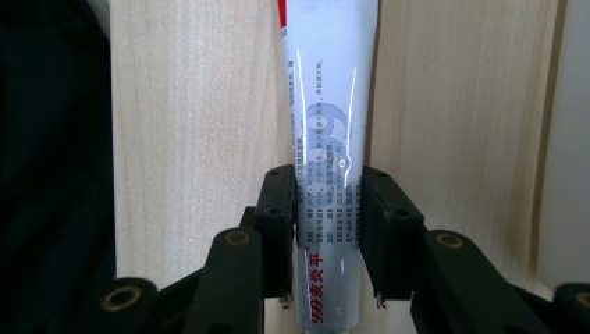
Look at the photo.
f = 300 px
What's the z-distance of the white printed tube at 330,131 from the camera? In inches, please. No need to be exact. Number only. 3
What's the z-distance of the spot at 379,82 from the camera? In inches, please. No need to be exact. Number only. 4
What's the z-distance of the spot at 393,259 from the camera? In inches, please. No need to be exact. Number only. 3
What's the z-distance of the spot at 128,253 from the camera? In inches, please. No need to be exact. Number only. 5
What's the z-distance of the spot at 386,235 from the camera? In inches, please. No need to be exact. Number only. 3
